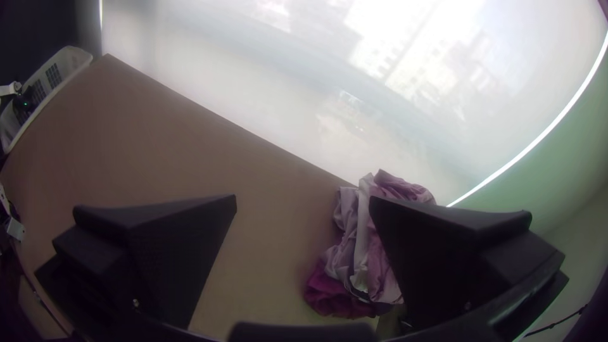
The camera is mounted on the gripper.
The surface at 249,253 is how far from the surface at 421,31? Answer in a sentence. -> The distance separating the surface at 421,31 and the surface at 249,253 is roughly 62.5 centimeters.
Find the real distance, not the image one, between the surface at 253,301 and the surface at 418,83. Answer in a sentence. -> The real-world distance between the surface at 253,301 and the surface at 418,83 is approximately 63.7 centimeters.
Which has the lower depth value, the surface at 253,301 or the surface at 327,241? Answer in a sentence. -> Between the surface at 327,241 and the surface at 253,301, the nearer to the camera turns out to be the surface at 253,301.
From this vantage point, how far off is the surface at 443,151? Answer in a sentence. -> The range from the camera to the surface at 443,151 is 59.3 centimeters.
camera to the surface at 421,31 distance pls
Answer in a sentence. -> The camera's distance to the surface at 421,31 comes out to 40.6 centimeters.
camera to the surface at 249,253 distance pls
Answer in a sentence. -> From the viewpoint of this photo, the surface at 249,253 is 40.2 centimeters away.
